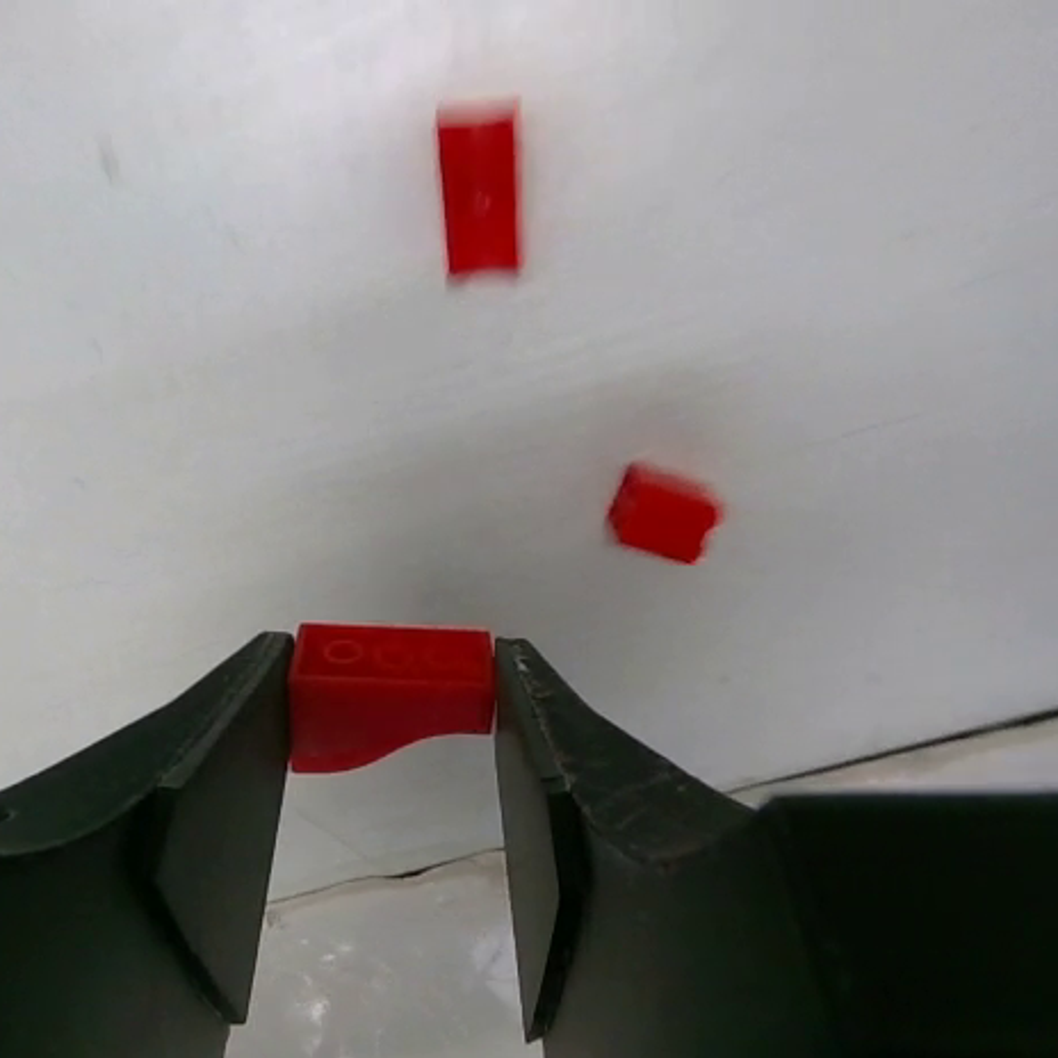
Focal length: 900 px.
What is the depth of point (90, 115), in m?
0.185
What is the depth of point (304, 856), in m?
0.263
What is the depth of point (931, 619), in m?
0.226
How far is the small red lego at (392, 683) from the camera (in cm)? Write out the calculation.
True span ≈ 2.0 cm
Edge pixels: (392, 628), (392, 753)
Apparent span = 753 - 628 = 125 px
Distance = focal length × true span / apparent span = 900 × 2.0 / 125 = 14.4 cm
